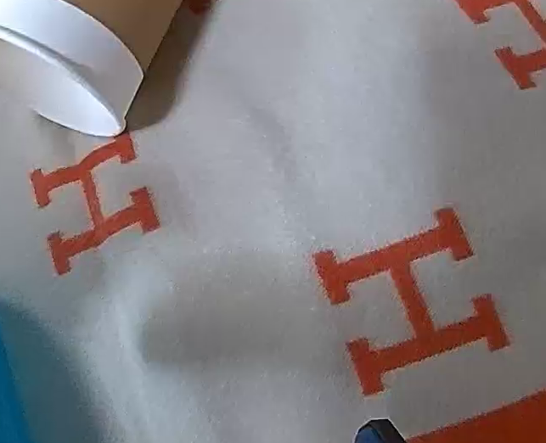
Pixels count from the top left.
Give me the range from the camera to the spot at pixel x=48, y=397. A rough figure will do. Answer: About 0.17 metres from the camera.
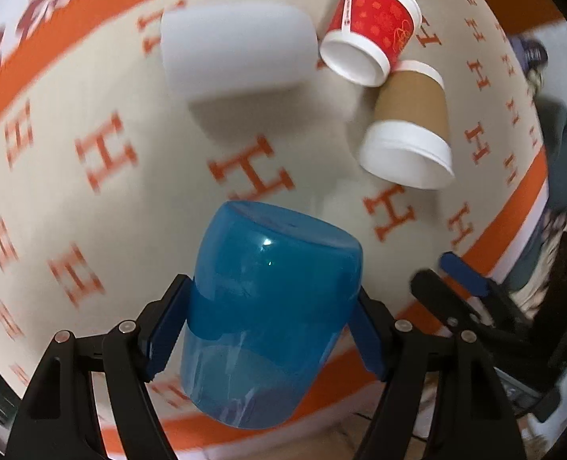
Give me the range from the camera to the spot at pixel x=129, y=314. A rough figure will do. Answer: About 0.17 metres from the camera.
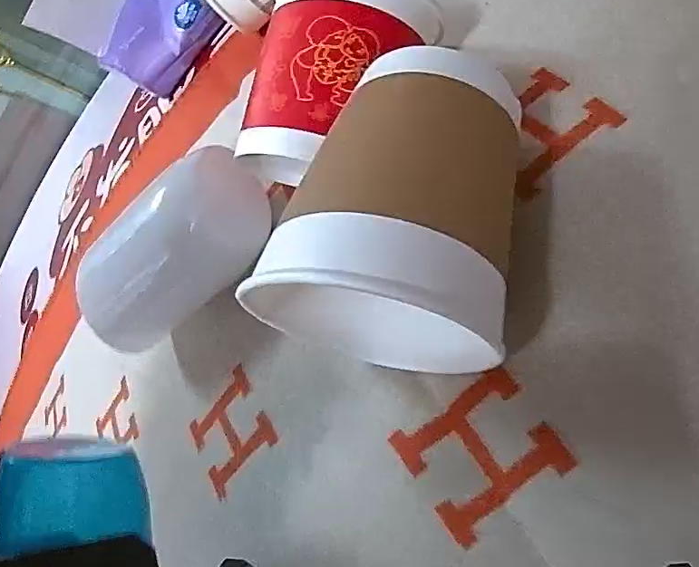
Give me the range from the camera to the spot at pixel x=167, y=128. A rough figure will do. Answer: About 0.40 metres from the camera.
